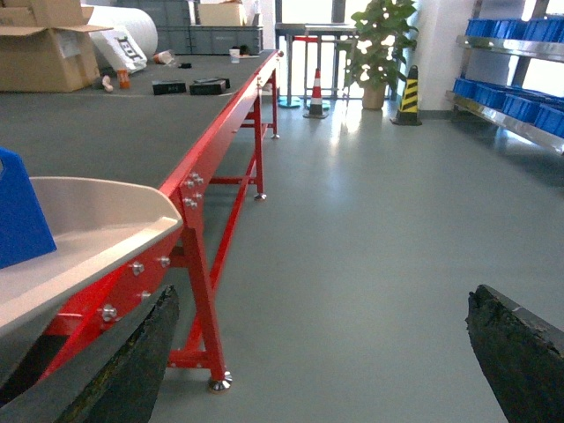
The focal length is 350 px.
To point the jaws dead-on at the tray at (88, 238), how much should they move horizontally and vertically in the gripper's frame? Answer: 18.1 cm to the left, 9.5 cm down
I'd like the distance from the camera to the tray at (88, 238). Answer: about 29.8 cm
